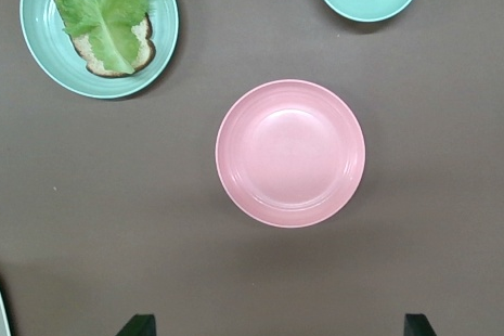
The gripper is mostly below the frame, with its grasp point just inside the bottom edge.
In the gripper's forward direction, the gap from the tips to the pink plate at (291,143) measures 41.7 cm.
